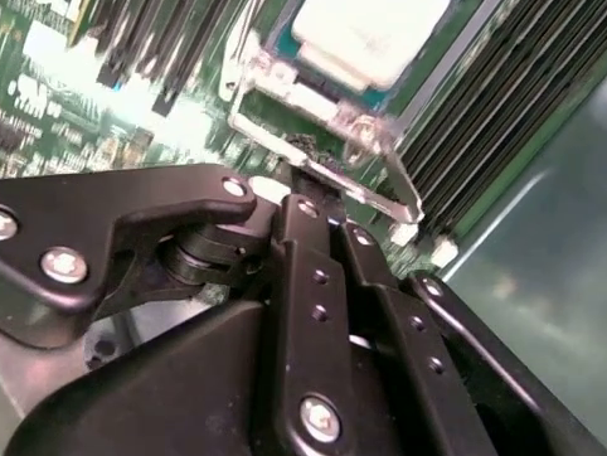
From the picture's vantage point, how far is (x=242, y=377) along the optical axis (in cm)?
7.3

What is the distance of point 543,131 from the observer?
0.660 feet

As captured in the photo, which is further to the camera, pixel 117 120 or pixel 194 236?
pixel 117 120

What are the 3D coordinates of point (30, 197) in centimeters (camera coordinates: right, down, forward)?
(-4.3, -0.5, 7.5)

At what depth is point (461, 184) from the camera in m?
0.208

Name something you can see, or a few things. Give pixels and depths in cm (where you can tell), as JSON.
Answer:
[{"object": "silvery cpu cover", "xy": [268, 73], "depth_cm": 17.8}, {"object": "thin silvery lever", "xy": [402, 185]}]

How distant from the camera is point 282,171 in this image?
15.5 centimetres

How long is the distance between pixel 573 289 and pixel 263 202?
10.7 cm

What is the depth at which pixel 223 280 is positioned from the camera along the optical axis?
0.370 ft

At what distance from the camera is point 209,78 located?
182 millimetres

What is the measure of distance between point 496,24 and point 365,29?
0.159ft

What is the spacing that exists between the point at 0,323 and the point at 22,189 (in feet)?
0.073

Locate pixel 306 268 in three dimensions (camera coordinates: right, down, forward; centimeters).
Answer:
(0.0, 0.8, 9.4)

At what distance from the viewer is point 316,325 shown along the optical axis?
8.1 cm

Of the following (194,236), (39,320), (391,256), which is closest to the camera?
(39,320)

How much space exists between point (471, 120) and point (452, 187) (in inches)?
1.09

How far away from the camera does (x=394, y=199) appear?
8.14 inches

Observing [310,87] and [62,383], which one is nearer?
[62,383]
